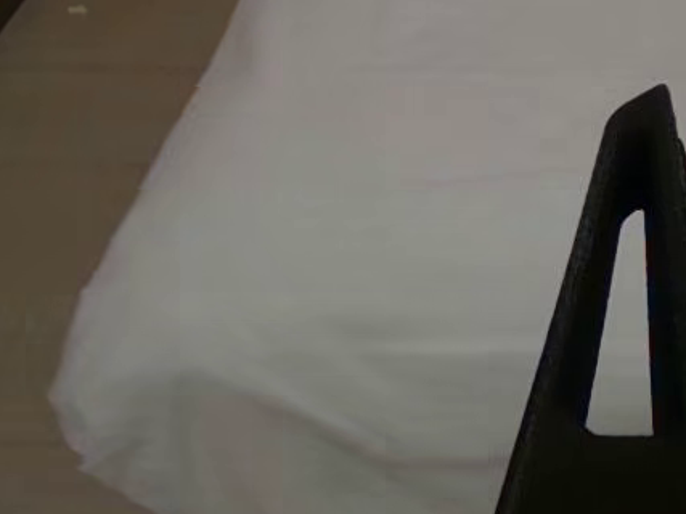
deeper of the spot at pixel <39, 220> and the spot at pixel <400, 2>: spot at pixel <39, 220>
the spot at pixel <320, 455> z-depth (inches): 19.2
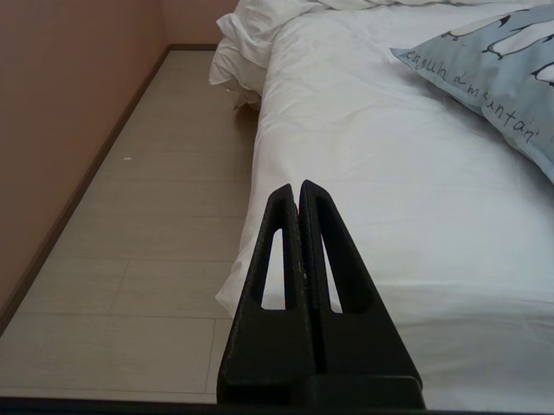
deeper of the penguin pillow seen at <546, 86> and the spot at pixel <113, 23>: spot at pixel <113, 23>
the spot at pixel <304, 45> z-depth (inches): 36.1
